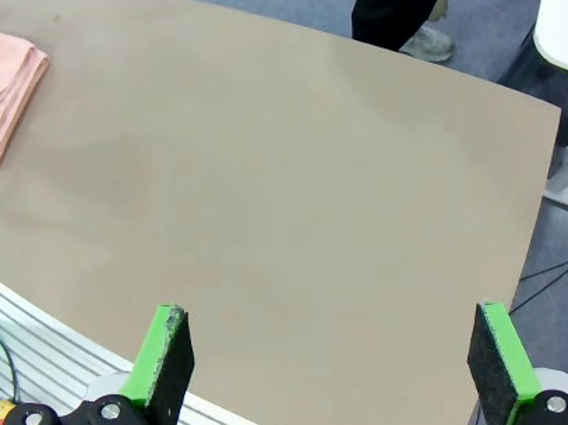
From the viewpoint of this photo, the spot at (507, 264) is 66.0 cm away.
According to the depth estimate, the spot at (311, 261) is 70.8 cm from the camera.
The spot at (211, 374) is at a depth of 69.2 cm.
